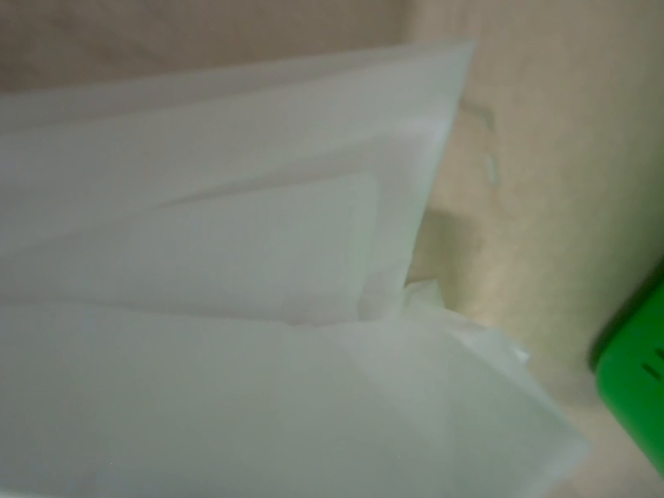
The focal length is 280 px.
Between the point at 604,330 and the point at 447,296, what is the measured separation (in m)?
0.087

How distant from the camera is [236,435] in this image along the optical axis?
2.46 inches

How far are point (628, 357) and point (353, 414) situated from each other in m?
0.122

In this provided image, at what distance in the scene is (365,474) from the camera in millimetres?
65

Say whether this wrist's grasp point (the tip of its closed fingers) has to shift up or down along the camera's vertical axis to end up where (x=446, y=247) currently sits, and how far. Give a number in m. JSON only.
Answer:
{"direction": "up", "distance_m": 0.049}

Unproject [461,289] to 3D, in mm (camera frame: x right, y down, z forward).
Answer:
(44, 13, 99)

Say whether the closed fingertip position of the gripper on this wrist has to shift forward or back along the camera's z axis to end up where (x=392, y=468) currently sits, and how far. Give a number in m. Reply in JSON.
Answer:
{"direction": "back", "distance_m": 0.031}

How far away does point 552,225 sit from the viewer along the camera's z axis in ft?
0.308

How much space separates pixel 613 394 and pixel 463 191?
11.7 centimetres

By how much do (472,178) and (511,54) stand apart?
2.7 cm

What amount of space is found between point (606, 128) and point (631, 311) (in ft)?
0.288

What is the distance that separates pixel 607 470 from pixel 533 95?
281mm

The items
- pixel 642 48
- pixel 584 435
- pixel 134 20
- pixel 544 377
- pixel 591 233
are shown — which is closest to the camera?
pixel 134 20

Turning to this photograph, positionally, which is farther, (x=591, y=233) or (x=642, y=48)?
(x=591, y=233)

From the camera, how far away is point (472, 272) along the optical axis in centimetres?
9.6

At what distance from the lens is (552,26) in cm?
6.5

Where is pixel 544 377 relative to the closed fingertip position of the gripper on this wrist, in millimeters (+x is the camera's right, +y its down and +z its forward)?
(105, 7, 42)

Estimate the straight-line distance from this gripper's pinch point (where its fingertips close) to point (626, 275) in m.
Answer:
0.126

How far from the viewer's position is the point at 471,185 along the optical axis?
80 mm

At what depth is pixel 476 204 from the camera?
0.084m

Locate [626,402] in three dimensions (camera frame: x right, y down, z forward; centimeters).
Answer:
(11.7, 5.7, 12.1)

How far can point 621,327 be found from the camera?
12.9 centimetres

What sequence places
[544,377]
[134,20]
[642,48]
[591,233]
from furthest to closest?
1. [544,377]
2. [591,233]
3. [642,48]
4. [134,20]

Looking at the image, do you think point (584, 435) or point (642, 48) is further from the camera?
point (584, 435)

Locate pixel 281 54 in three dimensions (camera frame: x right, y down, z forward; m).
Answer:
(-0.011, -0.038, 0.056)

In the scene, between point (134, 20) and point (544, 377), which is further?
point (544, 377)

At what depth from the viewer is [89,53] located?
49 mm
